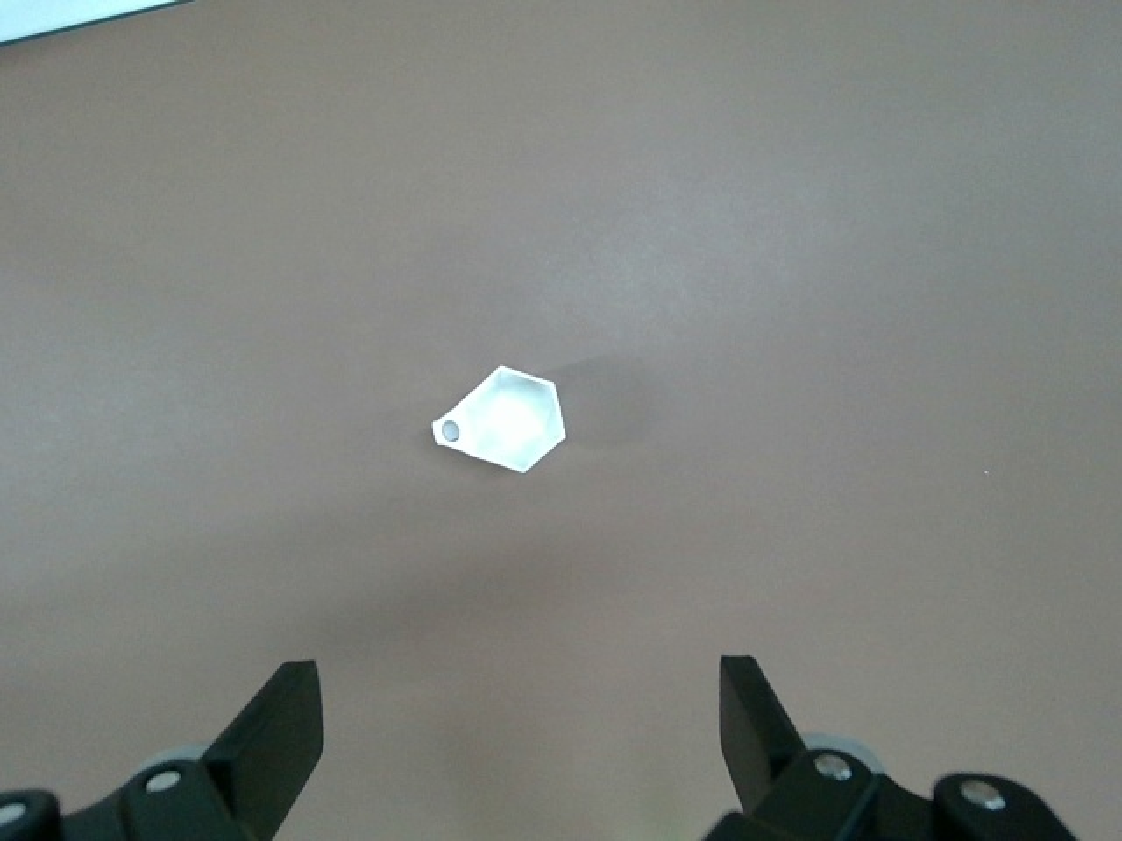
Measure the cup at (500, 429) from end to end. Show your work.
Actual size ≈ 10.6 cm
Edge pixels: (470, 456), (554, 383)
Size in pixels = √((554 − 470)² + (456 − 383)²) = 111 px
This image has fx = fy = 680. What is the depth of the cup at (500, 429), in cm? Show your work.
Distance from the camera = focal length × actual size / size in pixels = 680 × 10.6 / 111 = 64.9 cm
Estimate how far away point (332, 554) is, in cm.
66.8
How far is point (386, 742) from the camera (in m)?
0.69
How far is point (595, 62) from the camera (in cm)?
60.9
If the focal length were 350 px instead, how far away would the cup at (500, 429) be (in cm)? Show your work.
Distance from the camera = focal length × actual size / size in pixels = 350 × 10.6 / 111 = 33.4 cm
